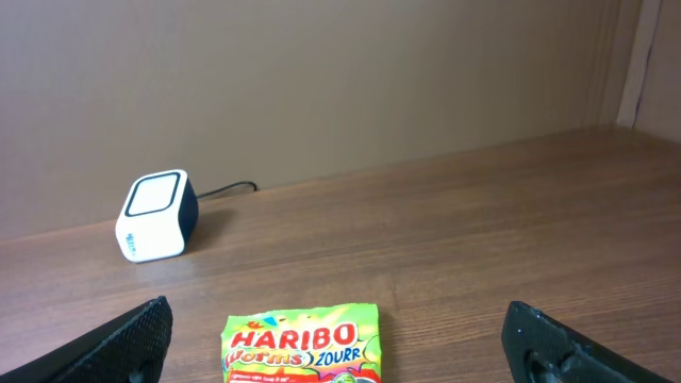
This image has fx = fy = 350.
Need the left-right offset of the bright candy bag at pixel (315, 345) wrt the fingertips. Reply in plain English.
Should be 1.9 cm left.
Forward distance along the approach axis, fingertips to the bright candy bag at pixel (315, 345)? Reply in plain English.
Roughly 13.1 cm ahead of the tips.
In the gripper frame, what's the up/down move from the current aim to the bright candy bag at pixel (315, 345)? Reply in plain English.
About 16.0 cm down.
